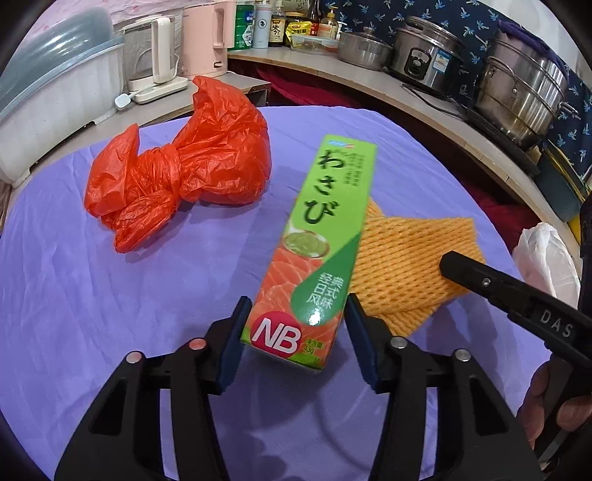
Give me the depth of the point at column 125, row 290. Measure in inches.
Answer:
4.6 in
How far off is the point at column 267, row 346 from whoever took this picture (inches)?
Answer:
3.5 in
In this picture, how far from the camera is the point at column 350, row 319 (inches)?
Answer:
3.9 in
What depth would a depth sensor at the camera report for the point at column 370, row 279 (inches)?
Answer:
5.1 in
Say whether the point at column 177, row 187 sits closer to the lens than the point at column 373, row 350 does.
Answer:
No
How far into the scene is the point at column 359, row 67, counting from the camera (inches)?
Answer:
22.2 in
